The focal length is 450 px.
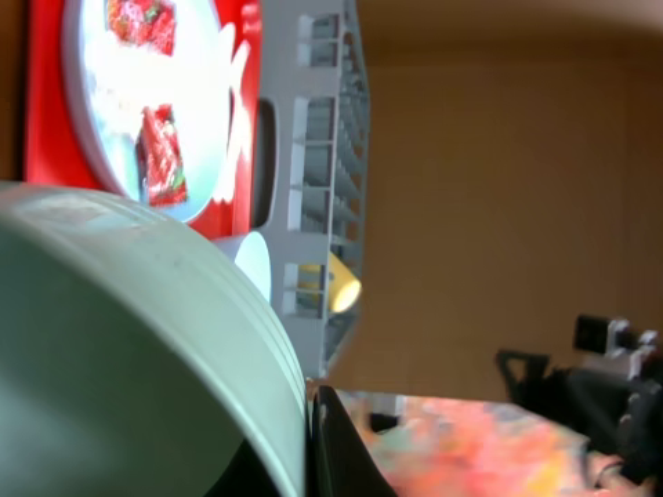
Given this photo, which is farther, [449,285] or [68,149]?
[449,285]

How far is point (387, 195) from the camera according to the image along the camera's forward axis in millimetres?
1051

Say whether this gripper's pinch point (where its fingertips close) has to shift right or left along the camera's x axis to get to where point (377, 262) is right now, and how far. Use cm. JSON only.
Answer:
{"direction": "right", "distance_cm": 11.3}

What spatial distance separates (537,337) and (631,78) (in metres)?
0.599

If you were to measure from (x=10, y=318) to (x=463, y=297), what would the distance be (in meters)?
1.003

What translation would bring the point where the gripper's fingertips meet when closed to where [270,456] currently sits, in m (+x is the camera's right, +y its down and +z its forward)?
(-0.003, -0.005, -0.033)

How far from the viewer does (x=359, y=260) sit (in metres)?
0.988

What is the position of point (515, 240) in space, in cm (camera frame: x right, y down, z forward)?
(41.1, -1.7, 102.3)

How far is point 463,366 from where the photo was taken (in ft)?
3.398

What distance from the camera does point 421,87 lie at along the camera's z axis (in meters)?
1.042

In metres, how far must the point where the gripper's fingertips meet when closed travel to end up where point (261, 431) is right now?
0.035

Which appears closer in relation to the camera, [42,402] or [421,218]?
[42,402]

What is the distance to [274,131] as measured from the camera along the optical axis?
503 mm

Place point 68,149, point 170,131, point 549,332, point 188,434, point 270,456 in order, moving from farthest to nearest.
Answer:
point 549,332 → point 170,131 → point 68,149 → point 188,434 → point 270,456

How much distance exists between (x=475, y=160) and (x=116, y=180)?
0.912 m

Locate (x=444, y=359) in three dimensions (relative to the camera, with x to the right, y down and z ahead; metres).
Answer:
(0.257, 0.255, 1.040)

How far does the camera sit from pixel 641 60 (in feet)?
3.262

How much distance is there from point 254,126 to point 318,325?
0.748 ft

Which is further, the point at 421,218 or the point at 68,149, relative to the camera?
the point at 421,218

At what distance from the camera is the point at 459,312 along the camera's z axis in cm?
103.7

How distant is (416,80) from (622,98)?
44.2 cm

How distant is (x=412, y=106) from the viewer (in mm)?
1044

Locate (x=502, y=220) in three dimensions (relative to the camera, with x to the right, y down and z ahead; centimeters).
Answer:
(38.2, -6.4, 102.6)

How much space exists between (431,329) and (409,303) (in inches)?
3.07

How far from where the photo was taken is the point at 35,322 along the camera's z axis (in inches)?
4.53

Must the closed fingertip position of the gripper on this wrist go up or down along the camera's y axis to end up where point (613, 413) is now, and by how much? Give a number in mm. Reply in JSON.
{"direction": "down", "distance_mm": 115}

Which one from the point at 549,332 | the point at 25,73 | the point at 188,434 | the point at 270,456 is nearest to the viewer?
the point at 270,456
